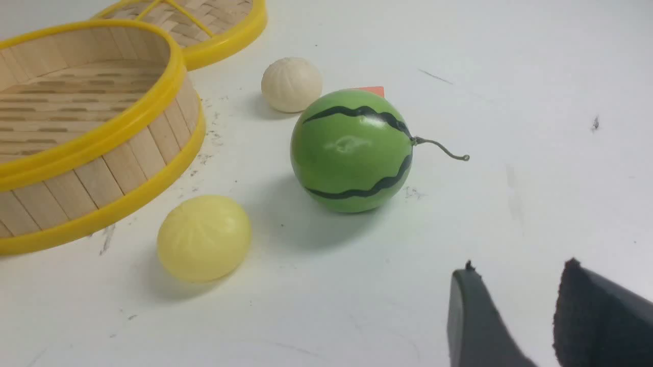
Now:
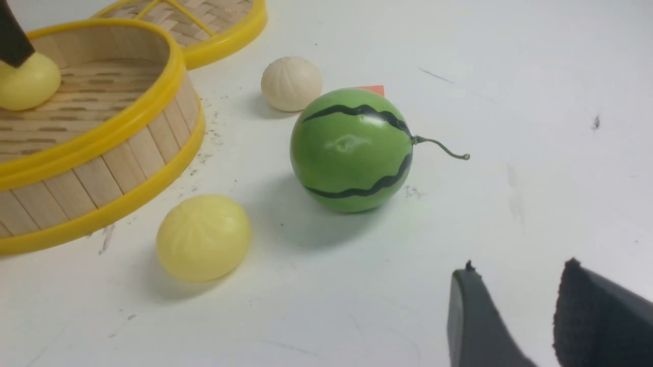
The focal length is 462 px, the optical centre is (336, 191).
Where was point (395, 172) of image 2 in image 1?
[394, 173]
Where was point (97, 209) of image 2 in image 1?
[97, 209]
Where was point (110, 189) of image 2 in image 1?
[111, 190]
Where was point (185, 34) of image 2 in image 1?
[185, 35]
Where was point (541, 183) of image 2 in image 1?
[540, 184]
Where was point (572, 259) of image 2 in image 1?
[572, 259]
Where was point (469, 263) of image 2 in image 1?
[469, 263]
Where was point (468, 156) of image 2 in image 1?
[468, 157]
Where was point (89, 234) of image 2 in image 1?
[89, 235]
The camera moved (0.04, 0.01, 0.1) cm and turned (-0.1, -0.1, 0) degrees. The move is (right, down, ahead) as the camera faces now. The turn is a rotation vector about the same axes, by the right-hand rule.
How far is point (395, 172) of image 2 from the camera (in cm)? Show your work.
In image 1: (394, 173)
Lens distortion: small
Without the rotation = (394, 173) rotated by (0.1, 0.1, 0) degrees = (395, 172)
Shift in x = 395 - 395 = 0 px, too small to triangulate
Depth ≈ 26.7 cm
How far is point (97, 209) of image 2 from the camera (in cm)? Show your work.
In image 1: (97, 209)
Lens distortion: small
Without the rotation = (97, 209) rotated by (0.1, 0.1, 0) degrees = (98, 208)
Shift in x = 98 - 97 = 1 px, too small to triangulate
Depth ≈ 31.4 cm
